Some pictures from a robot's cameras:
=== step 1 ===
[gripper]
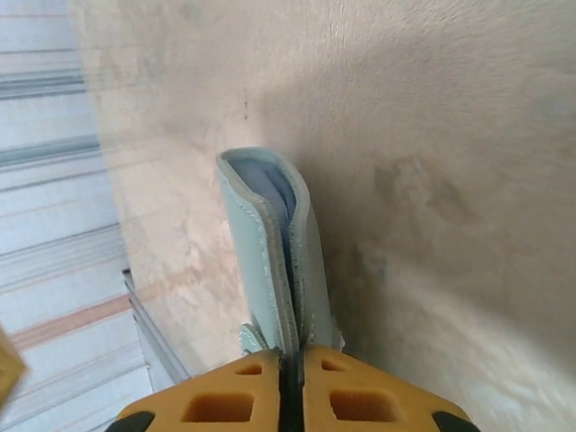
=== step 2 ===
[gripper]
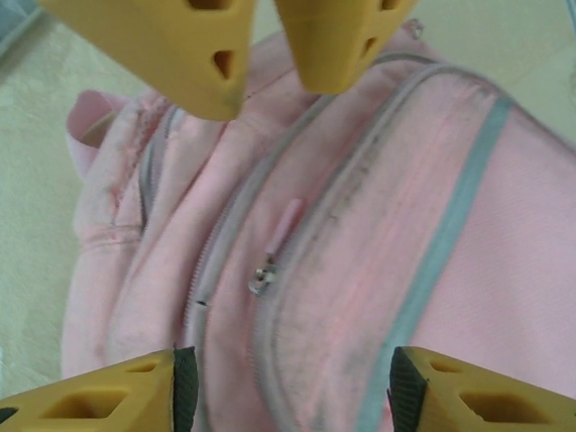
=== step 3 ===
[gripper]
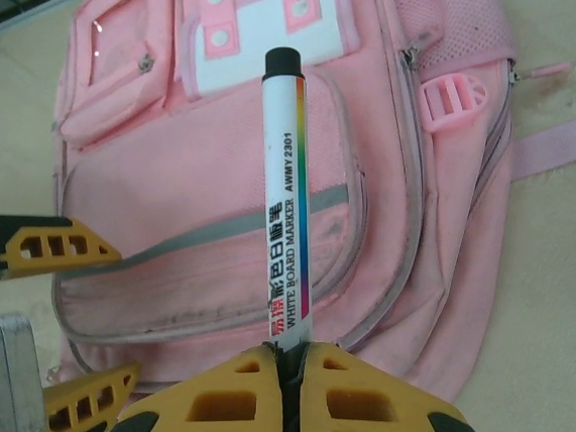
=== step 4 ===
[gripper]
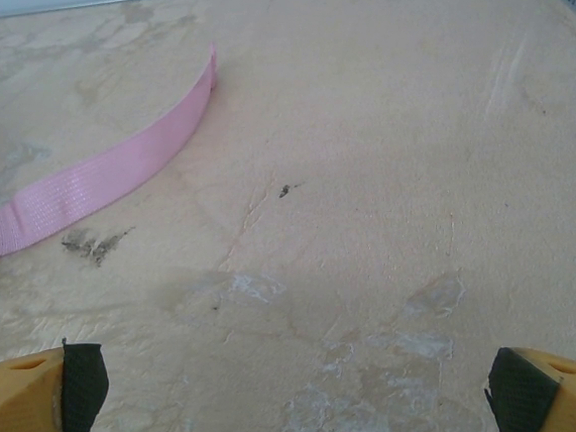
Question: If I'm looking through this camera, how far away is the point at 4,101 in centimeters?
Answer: Seen from the camera, the point at 4,101 lies at a depth of 28.0 cm.

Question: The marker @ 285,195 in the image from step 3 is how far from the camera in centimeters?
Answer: The distance between the lens and the marker @ 285,195 in the image from step 3 is 9.0 cm.

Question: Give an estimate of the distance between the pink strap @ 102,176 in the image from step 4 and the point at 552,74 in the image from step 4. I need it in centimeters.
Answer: In the real scene, the pink strap @ 102,176 in the image from step 4 and the point at 552,74 in the image from step 4 are separated by 27.8 cm, point to point.

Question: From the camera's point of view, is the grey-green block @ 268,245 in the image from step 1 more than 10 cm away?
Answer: No

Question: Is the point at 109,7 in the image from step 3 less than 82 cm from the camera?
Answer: Yes

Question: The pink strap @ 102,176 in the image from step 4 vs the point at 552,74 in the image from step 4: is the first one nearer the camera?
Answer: Yes

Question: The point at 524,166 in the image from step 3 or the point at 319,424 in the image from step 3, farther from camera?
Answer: Out of the point at 524,166 in the image from step 3 and the point at 319,424 in the image from step 3, the one further from the camera is the point at 524,166 in the image from step 3.

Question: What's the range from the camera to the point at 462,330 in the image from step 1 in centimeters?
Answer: The camera sees the point at 462,330 in the image from step 1 at a depth of 9.8 cm.

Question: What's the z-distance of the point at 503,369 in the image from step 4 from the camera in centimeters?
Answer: Measured from the camera, the point at 503,369 in the image from step 4 is 8.7 cm away.

